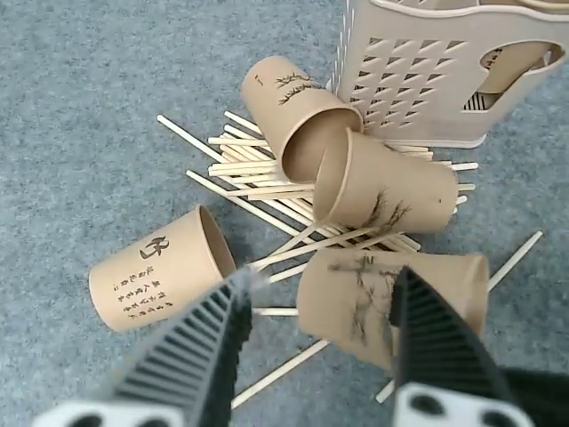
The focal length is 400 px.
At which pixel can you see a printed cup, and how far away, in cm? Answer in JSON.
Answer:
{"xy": [161, 277], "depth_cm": 26.3}

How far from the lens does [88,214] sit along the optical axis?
1.122 feet

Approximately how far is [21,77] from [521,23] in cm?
41.6

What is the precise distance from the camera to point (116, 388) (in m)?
0.082

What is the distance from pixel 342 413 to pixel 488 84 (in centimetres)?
26.0

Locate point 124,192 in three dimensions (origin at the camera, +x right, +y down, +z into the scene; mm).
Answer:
(-137, -19, 349)

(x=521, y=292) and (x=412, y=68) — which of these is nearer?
(x=412, y=68)

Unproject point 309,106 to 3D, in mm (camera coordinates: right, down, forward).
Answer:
(18, -74, 274)

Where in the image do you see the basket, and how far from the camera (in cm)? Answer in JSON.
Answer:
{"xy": [418, 80], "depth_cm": 27.7}

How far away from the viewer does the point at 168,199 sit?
0.347 m

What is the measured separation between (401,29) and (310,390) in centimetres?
25.4

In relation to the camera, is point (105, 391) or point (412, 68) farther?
point (412, 68)

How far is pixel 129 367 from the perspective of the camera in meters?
0.087

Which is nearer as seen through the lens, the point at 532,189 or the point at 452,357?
the point at 452,357

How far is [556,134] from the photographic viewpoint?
37.3 centimetres

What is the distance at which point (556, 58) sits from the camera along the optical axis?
0.827 feet

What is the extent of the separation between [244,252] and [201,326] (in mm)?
232

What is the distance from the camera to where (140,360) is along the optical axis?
0.294ft

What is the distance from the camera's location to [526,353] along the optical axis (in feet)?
1.030
